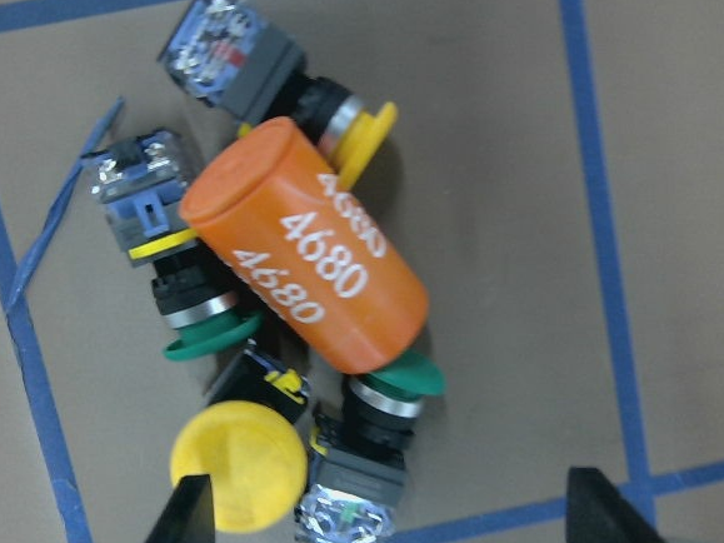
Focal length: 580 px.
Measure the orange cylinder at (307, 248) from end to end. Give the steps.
Real size ≈ 8.9 cm
Edges: (223, 152), (400, 355)
Apparent size = √((400 − 223)² + (355 − 152)²) = 269 px
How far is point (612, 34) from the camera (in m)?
0.23
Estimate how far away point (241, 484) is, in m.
0.17
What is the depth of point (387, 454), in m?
0.22
